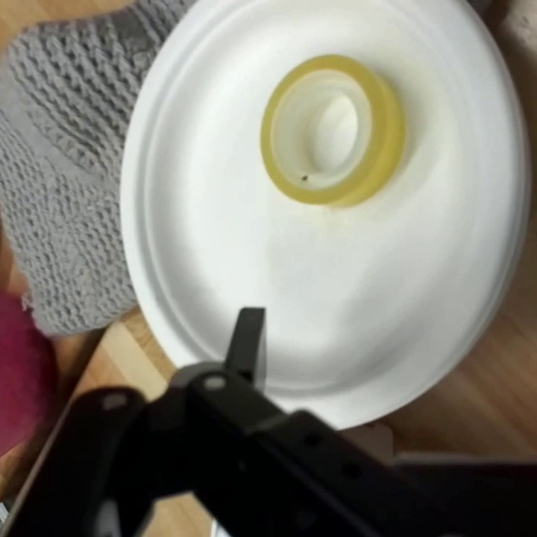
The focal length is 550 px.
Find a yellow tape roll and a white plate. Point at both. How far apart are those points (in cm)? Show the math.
Yellow tape roll: at (333, 120), depth ≈ 17.2 cm
White plate: at (377, 277), depth ≈ 17.2 cm
Gap across the image ≈ 5.1 cm
Depth gap = 17.2 - 17.2 = 0.0 cm
Distance = √(gap across the image² + depth gap²) = √(5.1² + 0.0²) = 5.1 cm
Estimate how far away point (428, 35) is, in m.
0.145
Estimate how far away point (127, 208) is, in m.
0.213
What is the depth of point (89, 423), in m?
0.098
